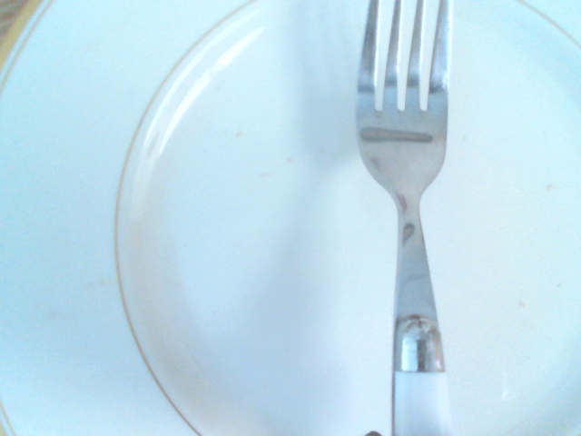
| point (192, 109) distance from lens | 18.1 centimetres |
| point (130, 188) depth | 17.7 centimetres |
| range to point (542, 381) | 18.4 centimetres |
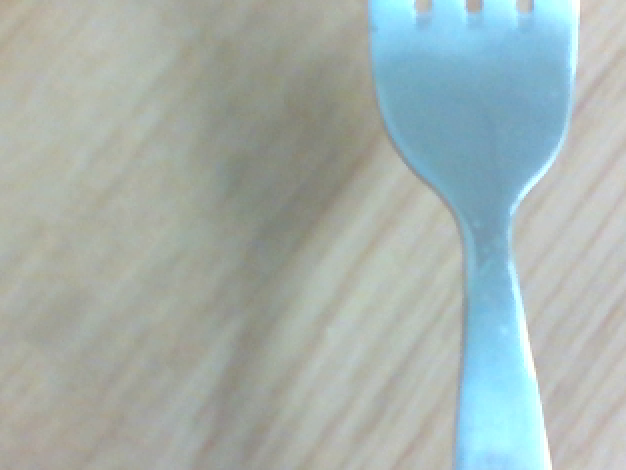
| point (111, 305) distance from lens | 18.4 centimetres |
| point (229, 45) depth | 19.4 centimetres |
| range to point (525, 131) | 16.0 centimetres |
